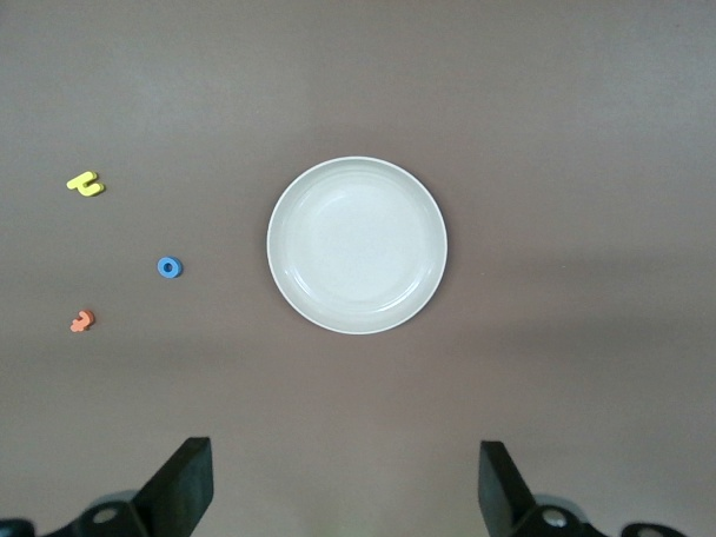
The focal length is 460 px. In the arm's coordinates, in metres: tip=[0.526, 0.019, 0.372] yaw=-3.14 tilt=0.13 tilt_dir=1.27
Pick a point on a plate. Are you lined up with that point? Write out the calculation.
Plate: at (357, 236)
Where the gripper would land: (379, 259)
Offset right in the image ≈ -0.025 m
Offset up in the image ≈ 0.028 m
Image right, in the arm's axes = (cos(yaw), sin(yaw)) = (cos(-3.14), sin(-3.14)) = (-1.000, -0.002)
Image up, in the arm's axes = (-sin(yaw), cos(yaw)) = (0.002, -1.000)
Move = offset right × image right + offset up × image up = -0.025 × (-1.000, -0.002) + 0.028 × (0.002, -1.000) = (0.025, -0.028) m
Target = tip + move = (0.526, 0.019) + (0.025, -0.028) = (0.551, -0.009) m
Length of the move = √(0.025² + (-0.028)²) = 0.038 m
Lined up (within 0.02 m)? 0.038 ≥ 0.02, so no
